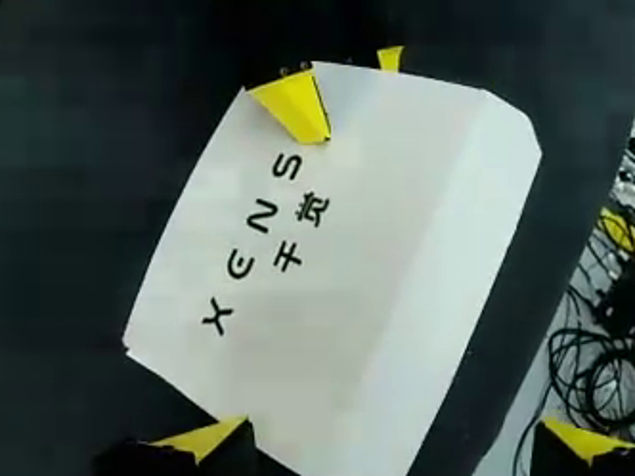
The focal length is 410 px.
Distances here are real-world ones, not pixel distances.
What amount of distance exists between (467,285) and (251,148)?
0.429ft

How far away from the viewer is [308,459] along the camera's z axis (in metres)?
0.151

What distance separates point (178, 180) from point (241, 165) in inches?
2.97

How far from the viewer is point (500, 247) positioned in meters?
0.165

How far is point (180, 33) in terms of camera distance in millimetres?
283

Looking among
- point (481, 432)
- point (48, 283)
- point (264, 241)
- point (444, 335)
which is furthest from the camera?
point (48, 283)

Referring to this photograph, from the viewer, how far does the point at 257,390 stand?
16.9 centimetres

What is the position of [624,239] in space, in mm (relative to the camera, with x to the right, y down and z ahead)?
(862, -17, 910)

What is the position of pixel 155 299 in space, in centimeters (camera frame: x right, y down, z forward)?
(-9.2, 3.2, 21.3)

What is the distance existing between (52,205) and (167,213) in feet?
0.364

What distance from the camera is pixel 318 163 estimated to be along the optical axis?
18.8cm

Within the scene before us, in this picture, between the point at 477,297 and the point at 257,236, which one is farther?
the point at 257,236

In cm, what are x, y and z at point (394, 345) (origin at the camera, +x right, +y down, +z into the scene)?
(3.0, 4.2, 15.1)

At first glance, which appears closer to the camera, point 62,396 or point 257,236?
point 257,236

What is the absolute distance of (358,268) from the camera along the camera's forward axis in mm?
163

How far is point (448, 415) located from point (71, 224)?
301 mm

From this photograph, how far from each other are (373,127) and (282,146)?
49 millimetres

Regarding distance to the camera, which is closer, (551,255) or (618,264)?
(551,255)

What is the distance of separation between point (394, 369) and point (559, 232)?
0.575ft

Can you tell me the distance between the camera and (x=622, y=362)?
2.627 feet

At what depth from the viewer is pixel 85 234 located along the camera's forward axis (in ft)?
0.868

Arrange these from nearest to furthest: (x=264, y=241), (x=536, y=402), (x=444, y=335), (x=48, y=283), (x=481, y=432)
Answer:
1. (x=444, y=335)
2. (x=264, y=241)
3. (x=481, y=432)
4. (x=48, y=283)
5. (x=536, y=402)

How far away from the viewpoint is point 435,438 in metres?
0.230
